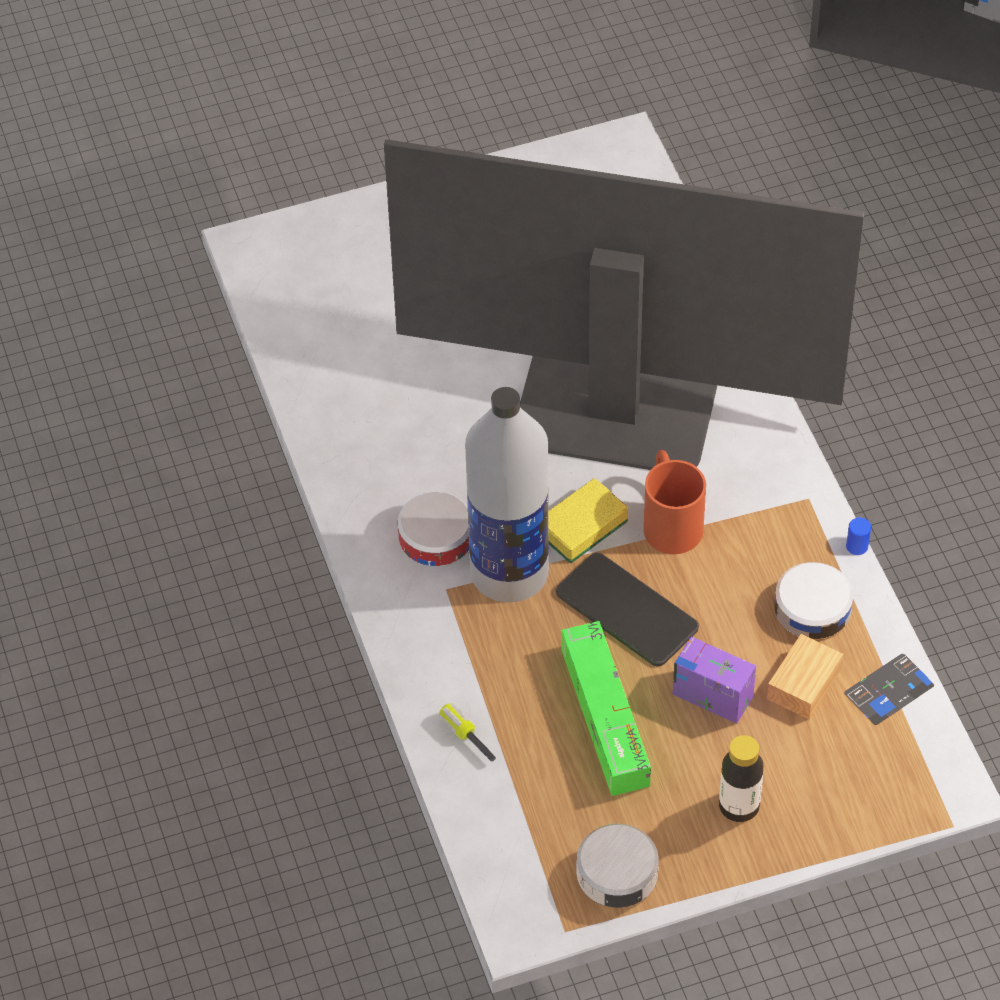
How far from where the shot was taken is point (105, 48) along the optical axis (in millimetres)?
5163

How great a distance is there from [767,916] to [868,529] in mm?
890

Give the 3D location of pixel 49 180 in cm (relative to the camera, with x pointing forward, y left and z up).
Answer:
(498.9, 72.3, 51.3)

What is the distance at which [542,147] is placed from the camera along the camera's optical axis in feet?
12.682

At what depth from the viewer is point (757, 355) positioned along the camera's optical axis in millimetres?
3485

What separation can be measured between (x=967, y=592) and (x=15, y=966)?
1448 millimetres

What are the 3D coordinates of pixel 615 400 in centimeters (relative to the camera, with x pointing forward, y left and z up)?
(356.3, -13.2, 11.4)

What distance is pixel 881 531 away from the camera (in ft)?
14.932

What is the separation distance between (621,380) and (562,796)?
1.667 ft

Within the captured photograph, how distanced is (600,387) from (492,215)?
270 mm

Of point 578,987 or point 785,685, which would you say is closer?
point 785,685

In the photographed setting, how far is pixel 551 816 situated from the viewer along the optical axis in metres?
3.294

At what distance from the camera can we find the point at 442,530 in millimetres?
3476

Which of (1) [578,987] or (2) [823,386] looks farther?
(1) [578,987]

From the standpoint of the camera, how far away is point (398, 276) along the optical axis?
11.522 feet

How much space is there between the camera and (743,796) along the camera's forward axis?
324.4 cm
